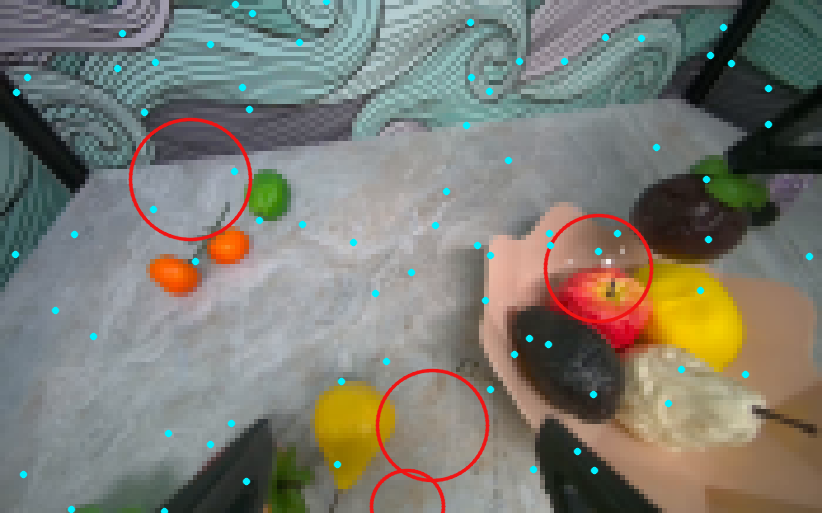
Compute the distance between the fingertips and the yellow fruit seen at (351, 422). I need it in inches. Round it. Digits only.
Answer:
4
